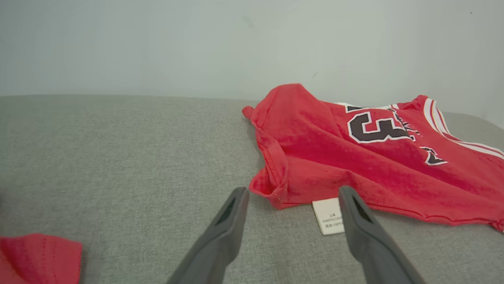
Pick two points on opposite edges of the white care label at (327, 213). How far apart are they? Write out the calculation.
Real span ≈ 2.9 cm
Edges: (325, 200), (331, 234)
Span in the image = √((331 - 325)² + (234 - 200)²) = 35 px
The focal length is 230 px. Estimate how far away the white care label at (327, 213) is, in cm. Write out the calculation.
Distance from the camera = focal length · real span / span in the image = 230 · 2.9 / 35 = 19.1 cm
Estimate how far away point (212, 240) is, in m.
0.075
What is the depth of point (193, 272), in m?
0.064
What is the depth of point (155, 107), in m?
0.288
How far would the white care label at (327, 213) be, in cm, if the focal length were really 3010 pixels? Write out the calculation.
Distance from the camera = focal length · real span / span in the image = 3010 · 2.9 / 35 = 249.4 cm
